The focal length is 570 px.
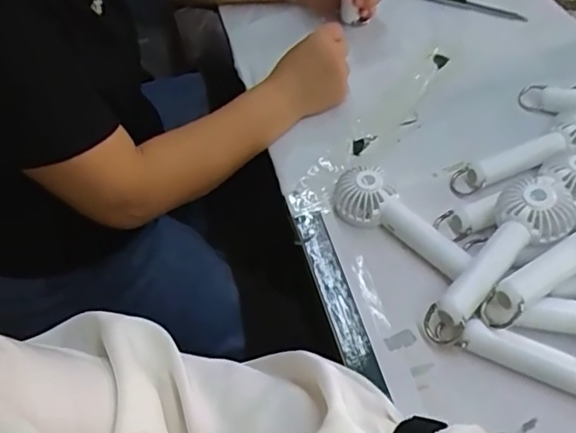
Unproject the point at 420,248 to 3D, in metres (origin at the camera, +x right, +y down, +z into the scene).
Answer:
(0.111, 0.027, 0.487)

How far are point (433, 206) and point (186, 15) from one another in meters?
1.029

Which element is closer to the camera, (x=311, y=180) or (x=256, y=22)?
(x=311, y=180)

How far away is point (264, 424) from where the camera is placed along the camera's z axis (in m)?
0.319

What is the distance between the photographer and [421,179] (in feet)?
1.779

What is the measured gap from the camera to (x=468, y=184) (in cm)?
53.8

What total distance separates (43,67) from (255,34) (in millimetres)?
301

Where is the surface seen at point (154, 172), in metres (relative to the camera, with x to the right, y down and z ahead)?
(-0.116, -0.038, 0.496)

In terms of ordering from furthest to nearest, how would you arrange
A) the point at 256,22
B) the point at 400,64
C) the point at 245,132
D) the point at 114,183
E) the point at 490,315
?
the point at 256,22 → the point at 400,64 → the point at 245,132 → the point at 114,183 → the point at 490,315

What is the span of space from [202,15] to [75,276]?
2.879ft

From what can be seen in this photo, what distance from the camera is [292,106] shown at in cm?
59.1

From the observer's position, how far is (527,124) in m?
0.592

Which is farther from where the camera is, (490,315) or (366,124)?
(366,124)

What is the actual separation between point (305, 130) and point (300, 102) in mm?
29

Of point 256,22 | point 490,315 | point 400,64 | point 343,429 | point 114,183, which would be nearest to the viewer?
point 343,429

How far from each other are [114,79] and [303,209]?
0.208 metres

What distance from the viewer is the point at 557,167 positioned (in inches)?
20.34

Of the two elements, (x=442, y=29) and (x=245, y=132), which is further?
(x=442, y=29)

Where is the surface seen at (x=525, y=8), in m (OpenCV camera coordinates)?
(0.300, -0.261, 0.731)

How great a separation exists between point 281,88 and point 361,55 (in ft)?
0.412

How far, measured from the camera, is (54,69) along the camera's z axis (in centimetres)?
48.5

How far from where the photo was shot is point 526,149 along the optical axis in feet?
1.783

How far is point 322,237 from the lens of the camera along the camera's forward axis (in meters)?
0.514
